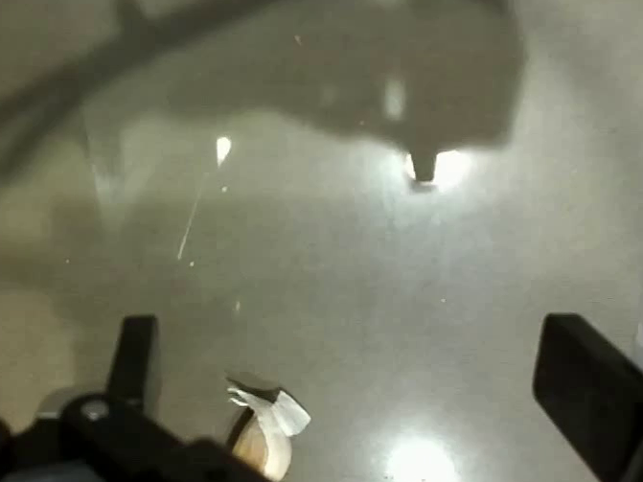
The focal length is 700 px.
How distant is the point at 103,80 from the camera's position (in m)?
0.212

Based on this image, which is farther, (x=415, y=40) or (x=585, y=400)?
(x=415, y=40)

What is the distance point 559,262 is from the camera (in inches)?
9.53

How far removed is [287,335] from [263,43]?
0.325 ft

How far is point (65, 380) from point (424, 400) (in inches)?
5.21

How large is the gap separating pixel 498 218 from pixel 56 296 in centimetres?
15.1

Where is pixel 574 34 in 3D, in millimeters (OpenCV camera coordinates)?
(71, -59, 217)

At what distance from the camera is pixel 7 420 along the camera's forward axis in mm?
255

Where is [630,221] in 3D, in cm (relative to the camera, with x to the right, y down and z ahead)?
(9.6, -0.6, 23.8)

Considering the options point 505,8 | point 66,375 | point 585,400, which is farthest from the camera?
point 66,375

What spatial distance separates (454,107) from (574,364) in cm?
9.6

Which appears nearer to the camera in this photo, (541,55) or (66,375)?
(541,55)

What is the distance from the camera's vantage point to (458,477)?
0.901 ft

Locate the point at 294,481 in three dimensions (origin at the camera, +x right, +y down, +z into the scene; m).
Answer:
(-0.011, 0.094, 0.271)

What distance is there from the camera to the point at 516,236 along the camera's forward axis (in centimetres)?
23.8

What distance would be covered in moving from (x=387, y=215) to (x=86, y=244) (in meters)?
0.101

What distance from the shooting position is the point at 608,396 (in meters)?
0.141

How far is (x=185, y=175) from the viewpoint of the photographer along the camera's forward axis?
0.224 m

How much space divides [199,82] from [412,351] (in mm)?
117

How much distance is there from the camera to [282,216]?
23.1 cm

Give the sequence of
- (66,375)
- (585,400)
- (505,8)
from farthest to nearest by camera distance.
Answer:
(66,375) > (505,8) > (585,400)

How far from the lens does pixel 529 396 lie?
0.261 m
